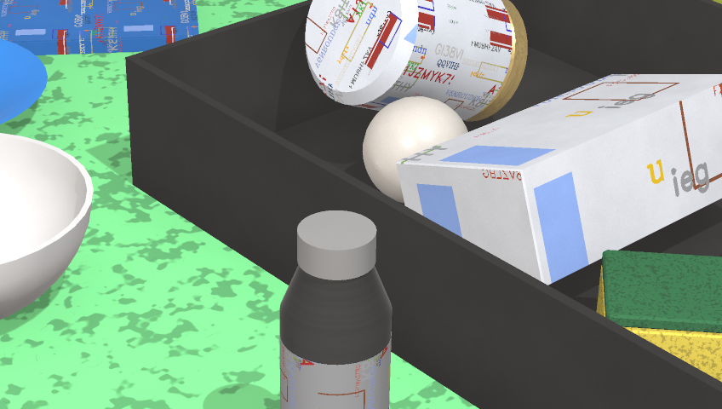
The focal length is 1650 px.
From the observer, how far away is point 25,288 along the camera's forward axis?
0.733 m

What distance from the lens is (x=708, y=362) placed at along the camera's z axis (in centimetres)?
71.7

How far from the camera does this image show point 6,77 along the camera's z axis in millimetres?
974

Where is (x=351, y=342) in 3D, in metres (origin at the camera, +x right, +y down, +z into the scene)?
(-0.004, 0.052, 0.620)

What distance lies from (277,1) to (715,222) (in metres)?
0.383

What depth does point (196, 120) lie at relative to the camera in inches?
32.18

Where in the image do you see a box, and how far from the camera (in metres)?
(576, 171), 0.752 metres

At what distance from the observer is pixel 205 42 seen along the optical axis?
876 mm

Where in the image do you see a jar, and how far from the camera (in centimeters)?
(417, 52), 84.4 centimeters

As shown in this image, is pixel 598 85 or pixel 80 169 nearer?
pixel 80 169

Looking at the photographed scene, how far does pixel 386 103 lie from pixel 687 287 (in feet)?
0.684

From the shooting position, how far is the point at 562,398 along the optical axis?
67.2 cm

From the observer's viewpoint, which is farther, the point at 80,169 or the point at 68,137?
the point at 68,137

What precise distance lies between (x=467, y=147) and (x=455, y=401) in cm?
13.5

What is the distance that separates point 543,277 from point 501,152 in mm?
65

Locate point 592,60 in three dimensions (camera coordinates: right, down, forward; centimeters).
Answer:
(14.2, -8.8, 101.0)

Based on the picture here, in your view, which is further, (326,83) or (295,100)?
(295,100)

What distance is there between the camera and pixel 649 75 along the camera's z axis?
0.866 meters

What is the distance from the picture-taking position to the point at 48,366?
73.8 cm
